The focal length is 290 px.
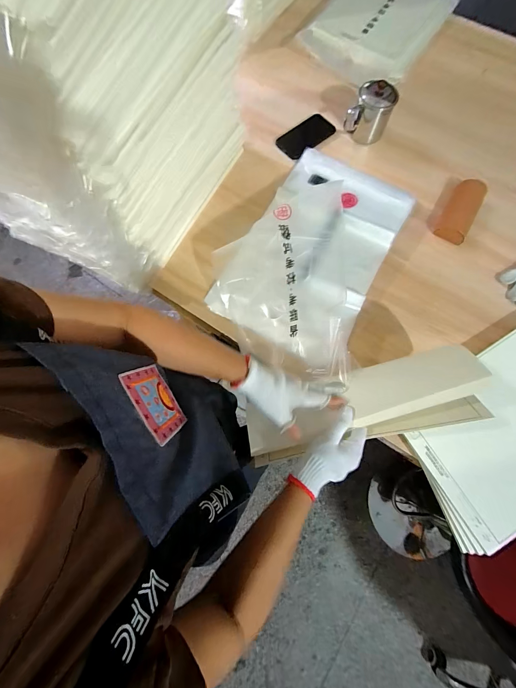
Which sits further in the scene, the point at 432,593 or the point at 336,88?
the point at 432,593

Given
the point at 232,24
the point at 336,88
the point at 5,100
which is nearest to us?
the point at 5,100

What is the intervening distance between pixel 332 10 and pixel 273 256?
0.841 m

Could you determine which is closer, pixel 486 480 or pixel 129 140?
pixel 129 140

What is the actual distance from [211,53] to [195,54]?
0.153ft

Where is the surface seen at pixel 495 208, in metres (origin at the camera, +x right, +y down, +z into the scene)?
(0.544, -0.311, 0.663)

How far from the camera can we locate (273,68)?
0.781m

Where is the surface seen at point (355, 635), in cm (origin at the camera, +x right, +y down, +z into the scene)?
(36.8, 109.8, 108.8)

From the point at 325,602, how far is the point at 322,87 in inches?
68.50

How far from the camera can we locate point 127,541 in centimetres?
20.6

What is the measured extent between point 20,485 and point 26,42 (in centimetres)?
33.0

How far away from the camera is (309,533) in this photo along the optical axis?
47.81 inches

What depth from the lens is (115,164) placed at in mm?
369

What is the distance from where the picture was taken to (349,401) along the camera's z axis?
0.477 meters

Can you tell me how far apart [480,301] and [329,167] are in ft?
1.493

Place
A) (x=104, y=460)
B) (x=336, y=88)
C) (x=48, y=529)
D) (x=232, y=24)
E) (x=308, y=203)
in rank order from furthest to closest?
1. (x=336, y=88)
2. (x=308, y=203)
3. (x=232, y=24)
4. (x=104, y=460)
5. (x=48, y=529)

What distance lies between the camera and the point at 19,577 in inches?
6.01

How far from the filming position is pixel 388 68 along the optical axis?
2.447 feet

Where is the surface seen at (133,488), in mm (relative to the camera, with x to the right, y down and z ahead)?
(-101, 117, 233)

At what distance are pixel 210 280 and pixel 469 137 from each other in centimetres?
76.0

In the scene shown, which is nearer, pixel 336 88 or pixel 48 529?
pixel 48 529

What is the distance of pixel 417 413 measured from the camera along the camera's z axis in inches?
18.26

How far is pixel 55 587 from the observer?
0.161m
